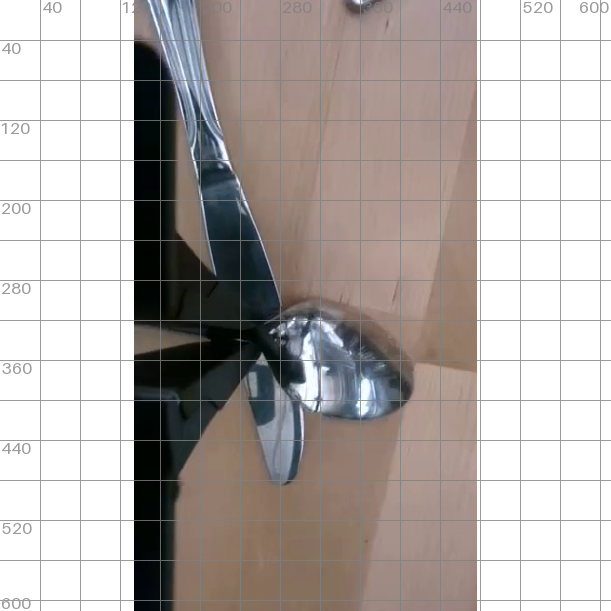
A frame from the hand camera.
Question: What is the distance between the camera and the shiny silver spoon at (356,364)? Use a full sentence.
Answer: The distance between the camera and the shiny silver spoon at (356,364) comes out to 93 mm.

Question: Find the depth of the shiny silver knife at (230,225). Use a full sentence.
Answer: Seen from the camera, the shiny silver knife at (230,225) lies at a depth of 98 mm.

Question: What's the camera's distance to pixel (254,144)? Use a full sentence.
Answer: The camera is separated from pixel (254,144) by 97 mm.

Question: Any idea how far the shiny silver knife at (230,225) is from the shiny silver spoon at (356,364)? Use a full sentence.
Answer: The shiny silver knife at (230,225) and the shiny silver spoon at (356,364) are 54 mm apart.

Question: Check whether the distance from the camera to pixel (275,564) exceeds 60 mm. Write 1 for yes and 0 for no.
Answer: 1

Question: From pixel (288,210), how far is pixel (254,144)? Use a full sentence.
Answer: Between pixel (288,210) and pixel (254,144), the distance is 21 mm.

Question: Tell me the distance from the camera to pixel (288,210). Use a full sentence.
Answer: The picture puts pixel (288,210) at a depth of 99 mm.

